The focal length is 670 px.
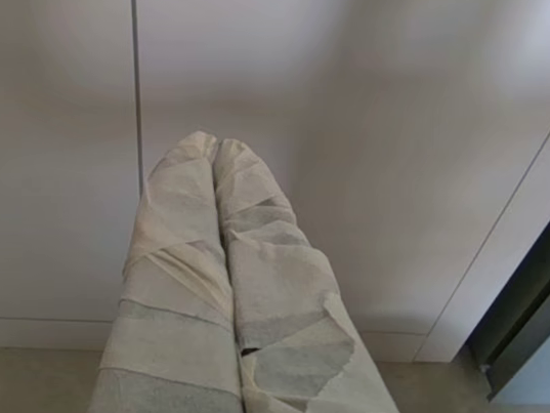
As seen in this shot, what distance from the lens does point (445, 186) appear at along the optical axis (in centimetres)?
87.3

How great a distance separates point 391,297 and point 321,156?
1.137 ft

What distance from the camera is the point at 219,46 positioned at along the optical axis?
2.205ft

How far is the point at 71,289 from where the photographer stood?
3.255 feet

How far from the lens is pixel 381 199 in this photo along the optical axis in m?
0.884

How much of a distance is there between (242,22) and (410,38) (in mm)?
167

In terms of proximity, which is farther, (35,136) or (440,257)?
(440,257)

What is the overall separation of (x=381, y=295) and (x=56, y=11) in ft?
2.166

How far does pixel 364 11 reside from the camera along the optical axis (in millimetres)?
659

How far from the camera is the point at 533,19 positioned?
2.264 ft

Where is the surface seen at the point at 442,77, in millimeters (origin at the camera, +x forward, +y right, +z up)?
(737, 169, 136)

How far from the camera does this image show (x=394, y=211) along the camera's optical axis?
905 mm

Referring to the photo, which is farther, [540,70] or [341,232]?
[341,232]

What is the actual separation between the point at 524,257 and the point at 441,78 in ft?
1.234

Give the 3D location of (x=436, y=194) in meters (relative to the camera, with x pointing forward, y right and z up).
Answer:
(0.886, 0.195, 0.017)

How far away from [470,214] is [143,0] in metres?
0.520

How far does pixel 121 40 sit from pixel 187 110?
116 millimetres

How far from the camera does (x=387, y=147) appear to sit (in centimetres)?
81.0

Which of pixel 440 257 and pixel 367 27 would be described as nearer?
pixel 367 27

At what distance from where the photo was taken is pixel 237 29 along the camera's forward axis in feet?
2.154

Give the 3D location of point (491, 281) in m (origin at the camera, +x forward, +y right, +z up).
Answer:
(1.051, 0.306, -0.107)
